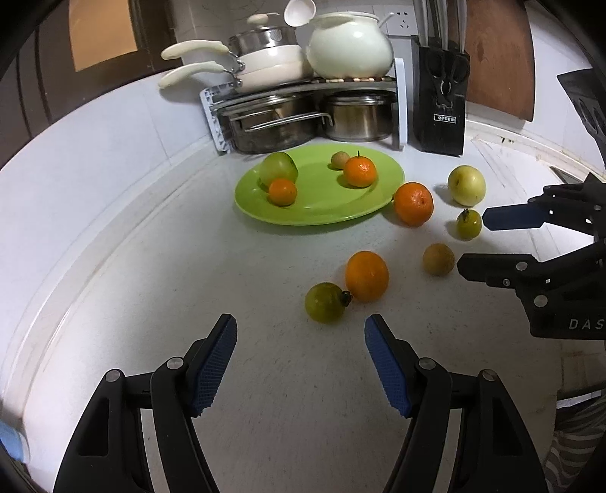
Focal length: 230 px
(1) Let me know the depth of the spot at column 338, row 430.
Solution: 11 cm from the camera.
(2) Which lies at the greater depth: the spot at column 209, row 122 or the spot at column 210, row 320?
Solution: The spot at column 209, row 122 is the more distant one.
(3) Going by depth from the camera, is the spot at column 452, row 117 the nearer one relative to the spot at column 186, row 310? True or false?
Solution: false
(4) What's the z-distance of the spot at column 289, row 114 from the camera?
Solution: Depth: 39 cm.
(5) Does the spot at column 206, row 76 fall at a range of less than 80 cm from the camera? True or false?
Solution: true
